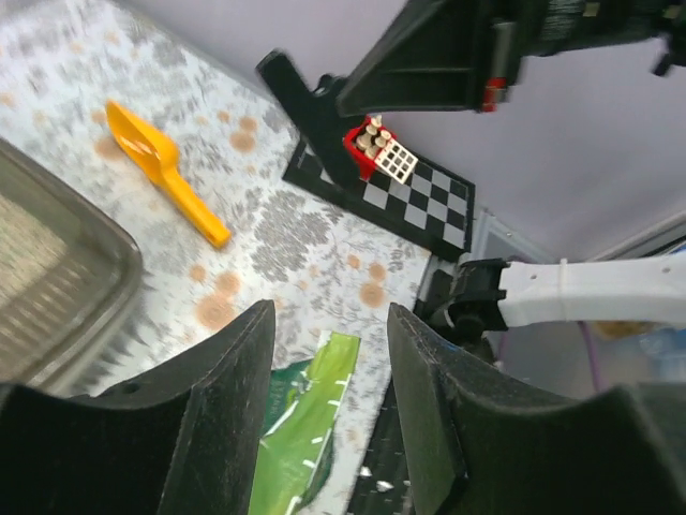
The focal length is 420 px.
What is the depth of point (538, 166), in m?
0.685
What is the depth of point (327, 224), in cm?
63.2
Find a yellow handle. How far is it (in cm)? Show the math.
Location: (175, 187)
Endpoints: (163, 172), (225, 243)
Size in the image = sqrt((225 - 163)^2 + (243 - 172)^2) = 94 px
True size: about 11.7 cm
Distance = focal length * true size / size in the image = 420 * 11.7 / 94 = 52.3 cm
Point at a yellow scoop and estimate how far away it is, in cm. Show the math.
Location: (146, 145)
Endpoints: (108, 101), (229, 237)
Size in the image = sqrt((229 - 108)^2 + (237 - 101)^2) = 182 px
True size: about 22.7 cm
Distance = focal length * true size / size in the image = 420 * 22.7 / 182 = 52.4 cm
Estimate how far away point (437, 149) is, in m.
0.726
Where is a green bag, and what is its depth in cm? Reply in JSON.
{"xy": [306, 391], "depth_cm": 32.2}
